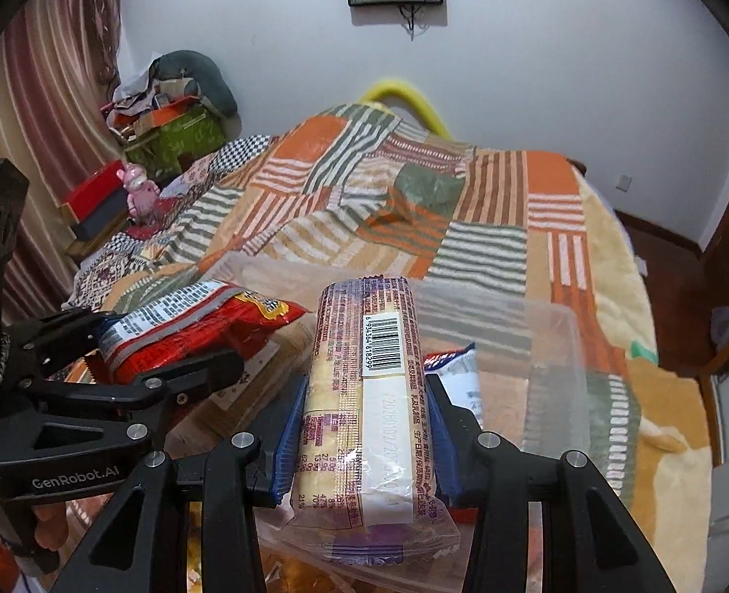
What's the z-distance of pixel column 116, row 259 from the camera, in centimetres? 62.9
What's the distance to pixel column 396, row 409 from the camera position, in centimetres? 9.1
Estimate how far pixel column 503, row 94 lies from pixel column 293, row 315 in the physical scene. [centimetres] 145.8
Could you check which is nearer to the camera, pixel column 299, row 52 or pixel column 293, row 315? pixel column 293, row 315
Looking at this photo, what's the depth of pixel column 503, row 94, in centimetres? 105.2
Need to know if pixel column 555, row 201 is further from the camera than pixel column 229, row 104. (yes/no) No
